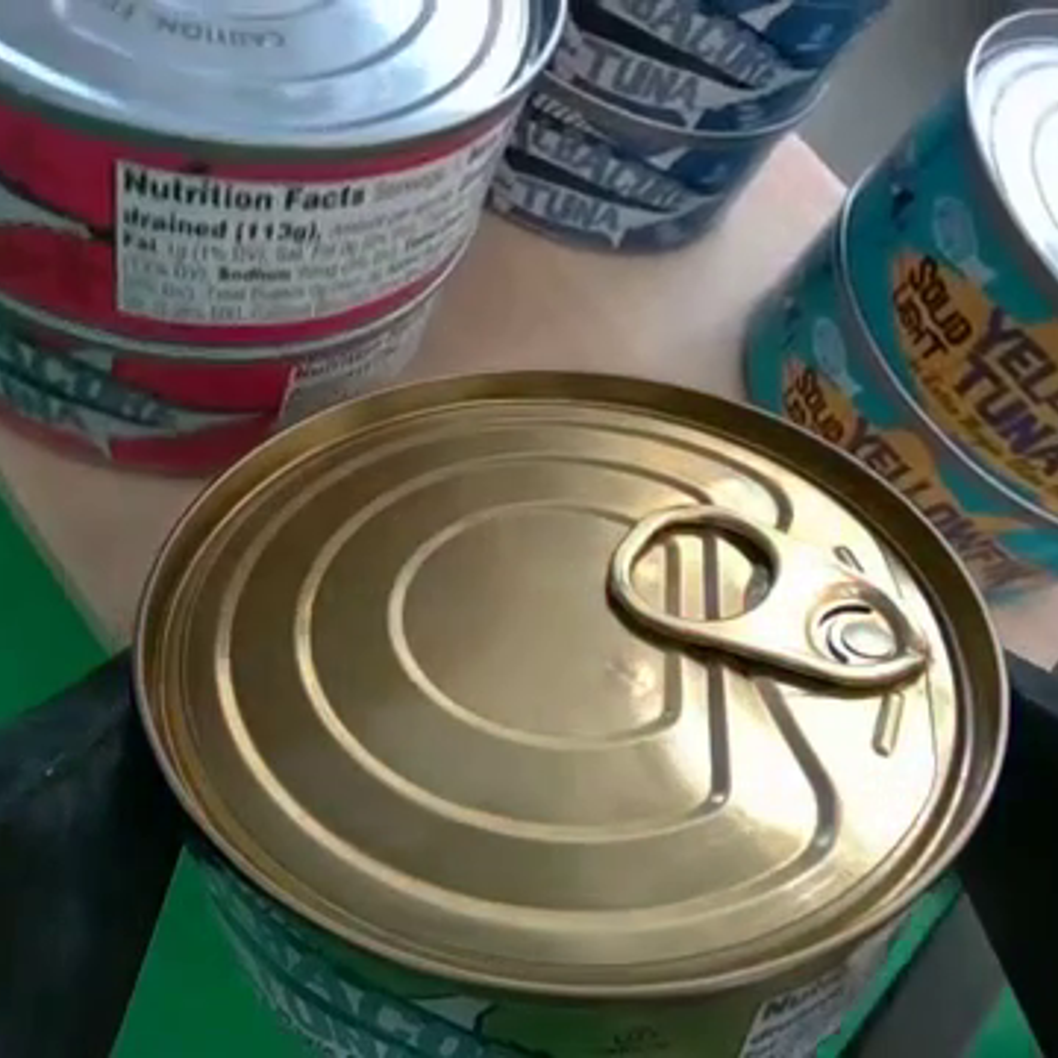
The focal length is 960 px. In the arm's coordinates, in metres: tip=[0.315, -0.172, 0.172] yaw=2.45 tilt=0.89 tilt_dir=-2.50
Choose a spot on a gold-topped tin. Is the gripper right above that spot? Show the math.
Gold-topped tin: at (574, 662)
Where the gripper would land: (579, 692)
Gap right in the image ≈ -0.007 m
Gap up in the image ≈ -0.004 m
Image right, in the arm's axes = (cos(yaw), sin(yaw)) = (cos(2.45), sin(2.45)) = (-0.770, 0.638)
Image up, in the arm's axes = (-sin(yaw), cos(yaw)) = (-0.638, -0.770)
Move = gap right × image right + gap up × image up = -0.007 × (-0.770, 0.638) + (-0.004) × (-0.638, -0.770) = (0.008, -0.001) m
Goal = tip + move = (0.315, -0.172) + (0.008, -0.001) = (0.323, -0.173) m
Length of the move = √(0.008² + (-0.001)²) = 0.008 m
Lined up (within 0.02 m)? 0.008 < 0.02, so yes
